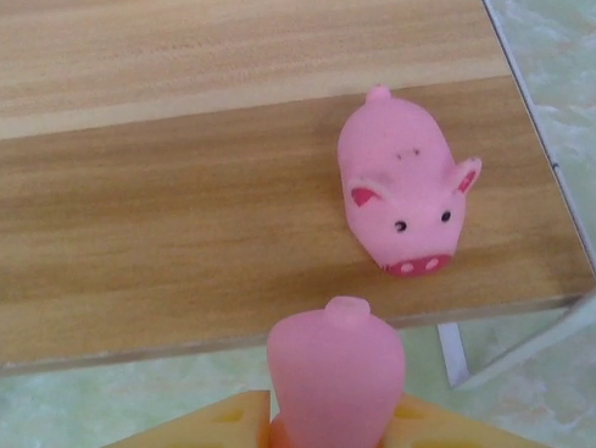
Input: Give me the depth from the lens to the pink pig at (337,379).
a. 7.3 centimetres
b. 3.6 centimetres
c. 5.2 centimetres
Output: a.
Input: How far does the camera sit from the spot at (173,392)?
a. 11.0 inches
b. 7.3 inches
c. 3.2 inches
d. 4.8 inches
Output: a.
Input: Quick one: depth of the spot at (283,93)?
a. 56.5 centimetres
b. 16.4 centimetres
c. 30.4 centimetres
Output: b.
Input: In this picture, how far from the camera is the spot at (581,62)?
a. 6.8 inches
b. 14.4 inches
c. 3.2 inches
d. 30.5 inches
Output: b.
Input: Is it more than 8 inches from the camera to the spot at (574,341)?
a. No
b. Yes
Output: b.
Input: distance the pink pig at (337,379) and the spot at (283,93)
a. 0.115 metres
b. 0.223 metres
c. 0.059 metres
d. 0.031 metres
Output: a.
